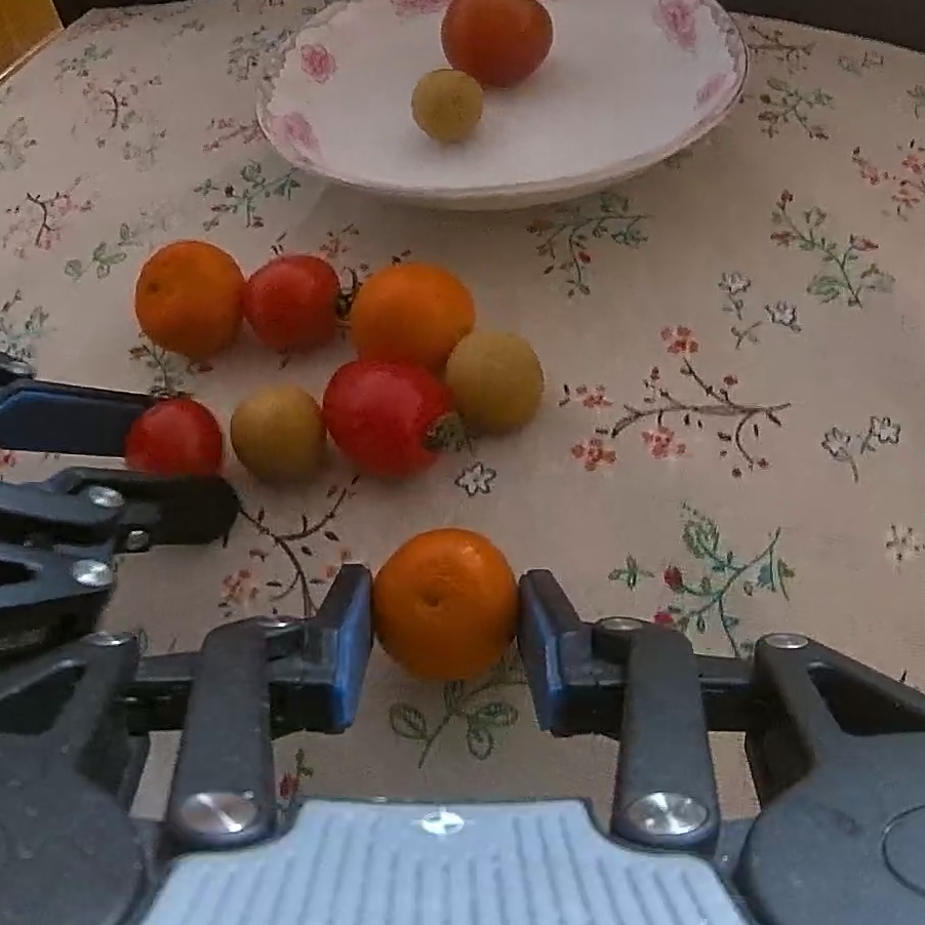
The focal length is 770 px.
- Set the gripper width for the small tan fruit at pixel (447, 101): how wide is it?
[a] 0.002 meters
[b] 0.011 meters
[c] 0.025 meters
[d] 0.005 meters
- c
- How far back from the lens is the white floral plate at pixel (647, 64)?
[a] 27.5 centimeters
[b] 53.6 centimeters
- a
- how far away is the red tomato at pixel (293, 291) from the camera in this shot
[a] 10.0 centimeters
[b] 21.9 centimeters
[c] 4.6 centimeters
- b
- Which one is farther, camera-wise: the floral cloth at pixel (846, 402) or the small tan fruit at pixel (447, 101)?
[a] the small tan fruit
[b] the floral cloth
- a
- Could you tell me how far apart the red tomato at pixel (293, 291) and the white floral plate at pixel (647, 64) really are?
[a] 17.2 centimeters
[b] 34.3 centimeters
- a
